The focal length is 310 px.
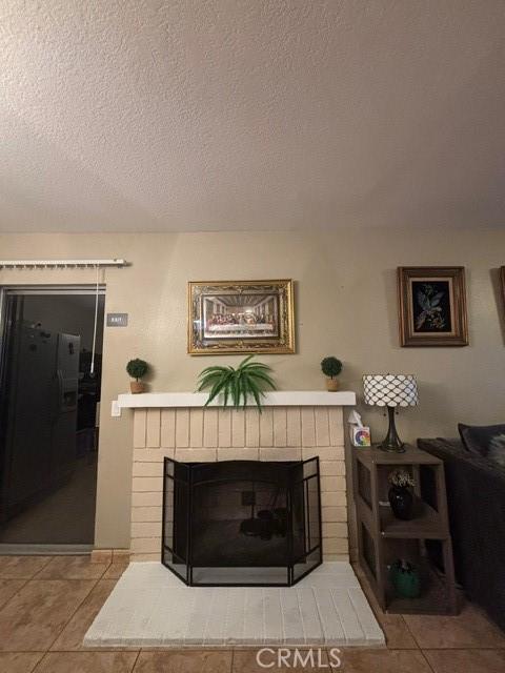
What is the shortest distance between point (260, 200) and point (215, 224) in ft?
1.52

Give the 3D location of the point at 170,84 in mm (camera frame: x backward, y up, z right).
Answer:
(-1222, 981, -317)

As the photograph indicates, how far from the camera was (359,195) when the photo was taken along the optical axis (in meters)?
1.99

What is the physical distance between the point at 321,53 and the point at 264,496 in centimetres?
227

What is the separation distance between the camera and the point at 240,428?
7.40 feet

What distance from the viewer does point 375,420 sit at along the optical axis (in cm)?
230

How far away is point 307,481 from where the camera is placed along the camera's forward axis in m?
2.15

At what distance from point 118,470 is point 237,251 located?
187 cm

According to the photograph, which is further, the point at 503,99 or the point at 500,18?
the point at 503,99

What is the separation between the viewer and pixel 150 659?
1.44m

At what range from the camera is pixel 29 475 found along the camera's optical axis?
7.93 ft

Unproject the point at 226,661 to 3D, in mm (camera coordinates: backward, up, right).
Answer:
(-1424, -1477, -117)

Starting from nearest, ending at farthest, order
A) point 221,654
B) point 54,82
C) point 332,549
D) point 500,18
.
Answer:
point 500,18 < point 54,82 < point 221,654 < point 332,549

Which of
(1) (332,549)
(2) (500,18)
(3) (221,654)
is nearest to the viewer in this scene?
(2) (500,18)

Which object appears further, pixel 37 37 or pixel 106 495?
pixel 106 495

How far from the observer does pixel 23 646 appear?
59.4 inches

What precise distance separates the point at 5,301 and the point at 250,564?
105 inches

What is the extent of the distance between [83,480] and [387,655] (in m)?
2.17

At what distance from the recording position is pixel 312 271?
2.45 meters

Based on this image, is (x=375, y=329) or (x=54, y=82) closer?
(x=54, y=82)

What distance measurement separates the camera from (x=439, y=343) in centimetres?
233

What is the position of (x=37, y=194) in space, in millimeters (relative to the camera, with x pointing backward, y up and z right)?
(-1952, 887, -1338)

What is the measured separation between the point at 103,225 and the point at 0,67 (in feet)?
4.09
